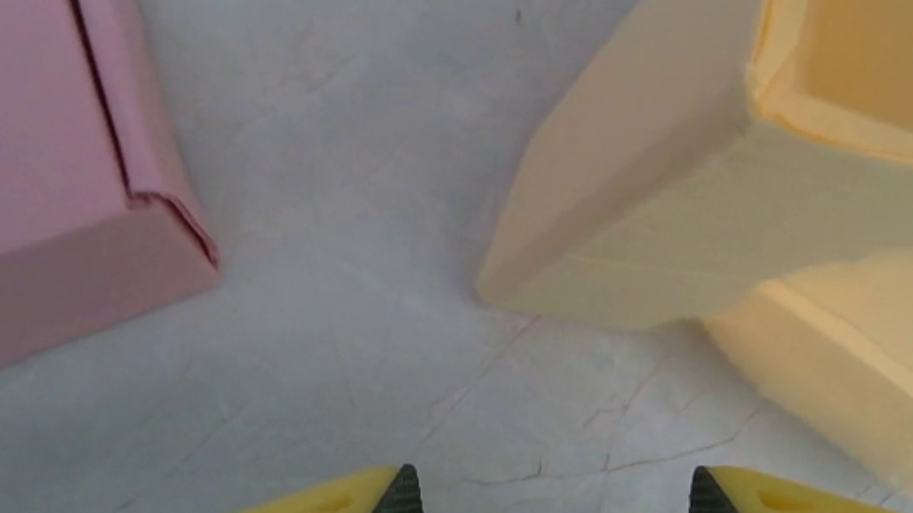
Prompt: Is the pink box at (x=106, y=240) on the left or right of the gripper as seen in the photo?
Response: left

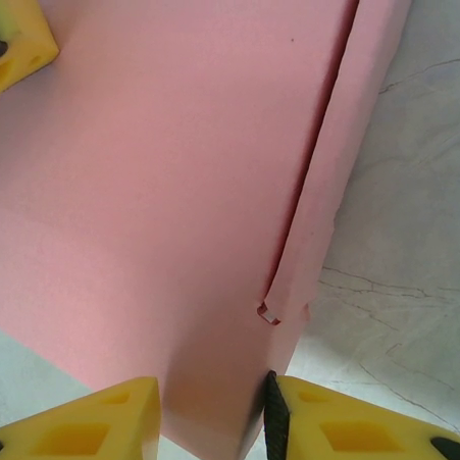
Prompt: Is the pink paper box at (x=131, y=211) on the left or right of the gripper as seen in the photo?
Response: left

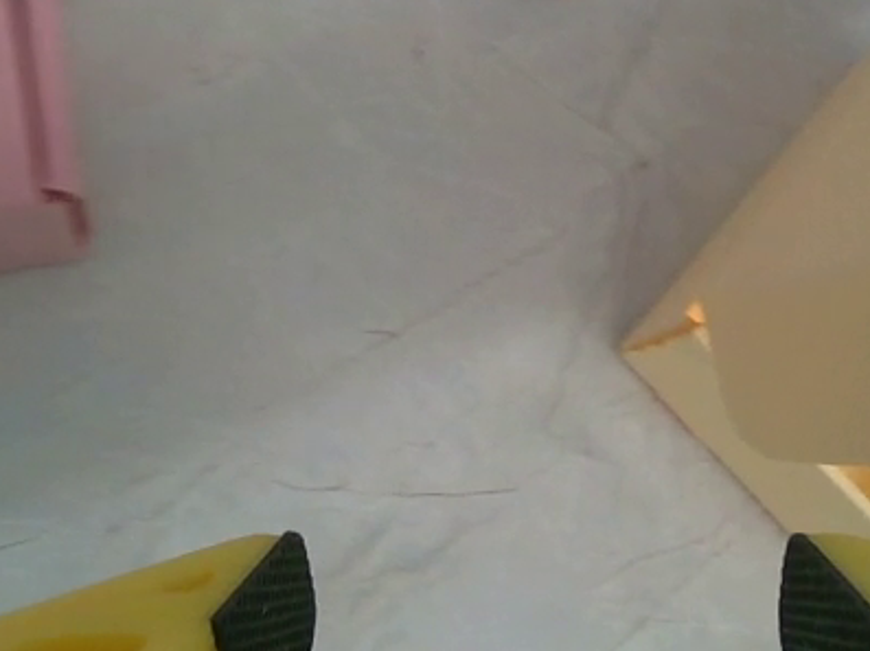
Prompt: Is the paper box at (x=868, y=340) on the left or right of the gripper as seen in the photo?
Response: right

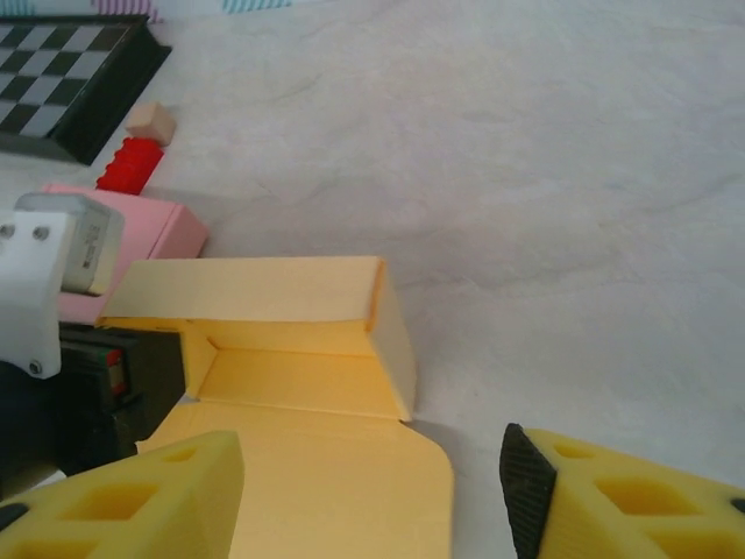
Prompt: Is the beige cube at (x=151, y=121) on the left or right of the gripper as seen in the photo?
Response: left

